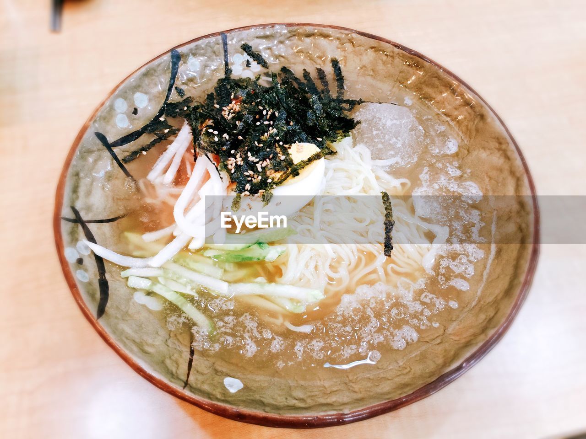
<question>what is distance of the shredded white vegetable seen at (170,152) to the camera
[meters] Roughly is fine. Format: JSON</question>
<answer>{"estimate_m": 0.18}</answer>
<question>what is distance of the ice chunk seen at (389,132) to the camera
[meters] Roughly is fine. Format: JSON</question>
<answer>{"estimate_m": 0.19}</answer>
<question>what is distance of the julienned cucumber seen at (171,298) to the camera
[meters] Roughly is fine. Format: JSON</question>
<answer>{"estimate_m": 0.16}</answer>
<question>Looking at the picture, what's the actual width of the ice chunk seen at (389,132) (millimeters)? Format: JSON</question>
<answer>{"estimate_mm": 36}</answer>
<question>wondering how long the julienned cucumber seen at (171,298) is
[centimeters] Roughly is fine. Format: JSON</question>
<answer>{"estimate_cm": 4}</answer>
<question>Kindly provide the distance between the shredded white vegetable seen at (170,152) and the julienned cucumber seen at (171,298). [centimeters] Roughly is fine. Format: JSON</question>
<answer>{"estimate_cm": 7}</answer>
